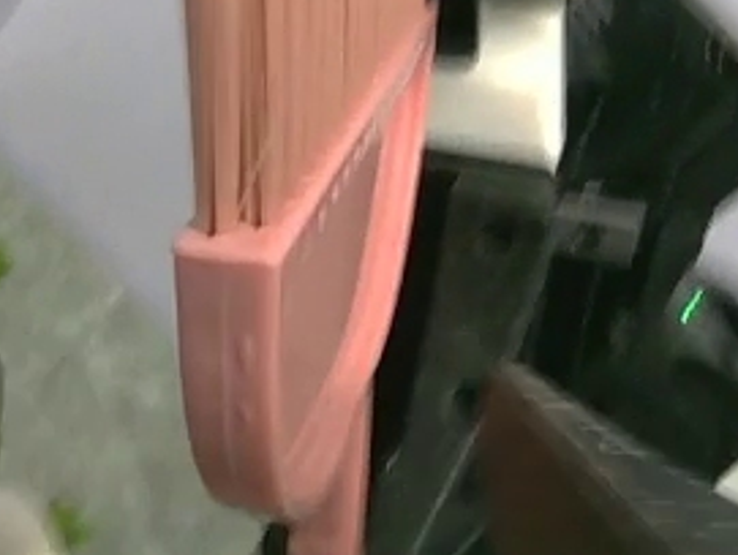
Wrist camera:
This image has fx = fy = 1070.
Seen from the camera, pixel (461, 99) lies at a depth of 21.1 cm.
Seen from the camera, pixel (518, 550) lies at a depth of 12.8 cm.
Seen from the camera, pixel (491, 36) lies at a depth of 21.2 cm.
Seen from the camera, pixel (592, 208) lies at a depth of 22.3 cm.
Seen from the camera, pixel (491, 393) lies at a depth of 14.1 cm.
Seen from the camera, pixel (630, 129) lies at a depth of 28.2 cm.
